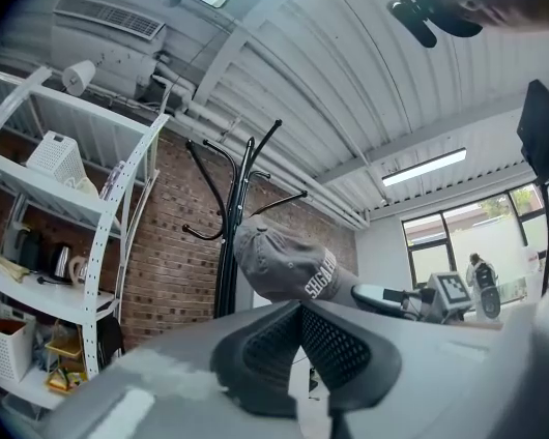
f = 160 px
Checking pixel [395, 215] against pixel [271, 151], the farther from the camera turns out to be pixel [395, 215].
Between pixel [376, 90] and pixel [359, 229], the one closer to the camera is pixel [376, 90].
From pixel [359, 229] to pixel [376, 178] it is 1.5 m.
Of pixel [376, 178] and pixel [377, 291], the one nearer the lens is pixel [377, 291].
